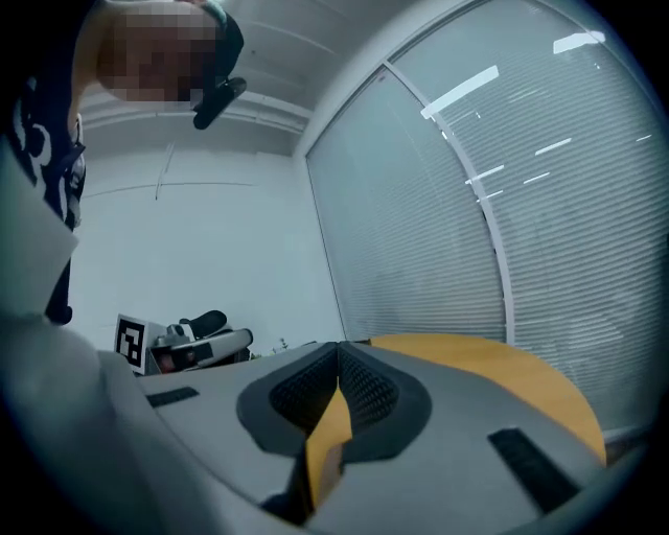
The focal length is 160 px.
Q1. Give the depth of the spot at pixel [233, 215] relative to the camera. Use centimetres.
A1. Roughly 113.3 centimetres

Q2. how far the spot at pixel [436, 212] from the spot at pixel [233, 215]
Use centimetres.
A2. Roughly 139.9 centimetres

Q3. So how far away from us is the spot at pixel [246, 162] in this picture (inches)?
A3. Roughly 49.5 inches

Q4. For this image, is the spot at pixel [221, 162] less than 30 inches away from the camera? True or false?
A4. False

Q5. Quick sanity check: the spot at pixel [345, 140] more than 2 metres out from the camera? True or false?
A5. False

